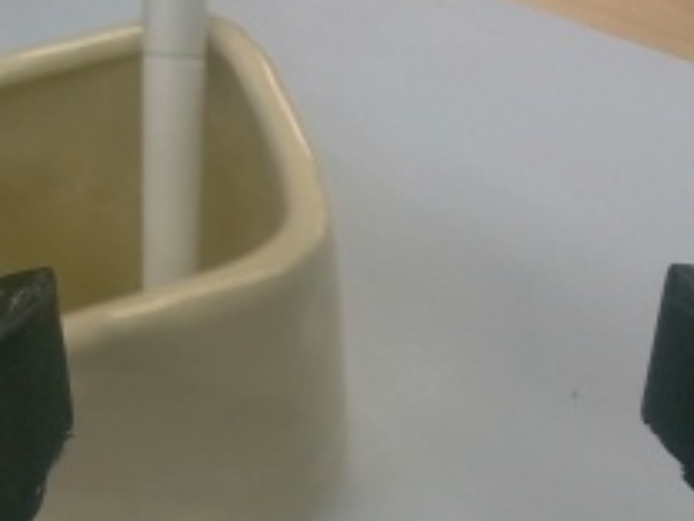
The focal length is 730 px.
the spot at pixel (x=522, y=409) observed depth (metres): 0.22
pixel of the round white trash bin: Not in the image
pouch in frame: False
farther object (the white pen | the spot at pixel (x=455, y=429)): spot at pixel (x=455, y=429)
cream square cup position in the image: (x=105, y=349)
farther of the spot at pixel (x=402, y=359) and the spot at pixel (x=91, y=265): spot at pixel (x=402, y=359)
